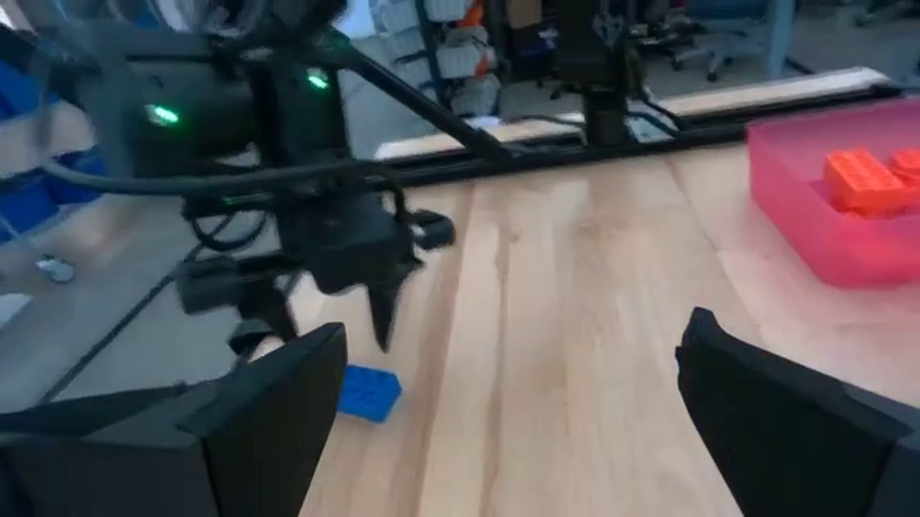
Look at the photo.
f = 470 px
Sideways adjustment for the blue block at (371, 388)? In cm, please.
7.7 to the left

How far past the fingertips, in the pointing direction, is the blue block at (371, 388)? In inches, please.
7.3

